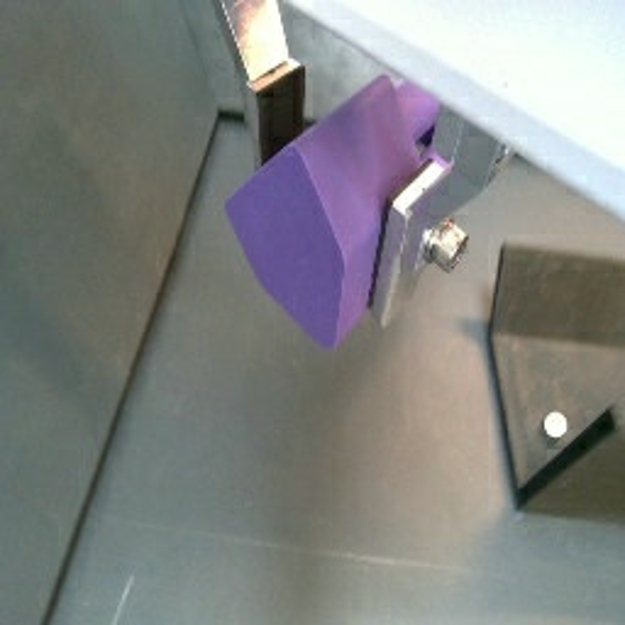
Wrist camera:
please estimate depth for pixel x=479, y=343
235 millimetres
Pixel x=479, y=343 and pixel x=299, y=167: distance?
169 millimetres
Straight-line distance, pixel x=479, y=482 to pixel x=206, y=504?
139 millimetres
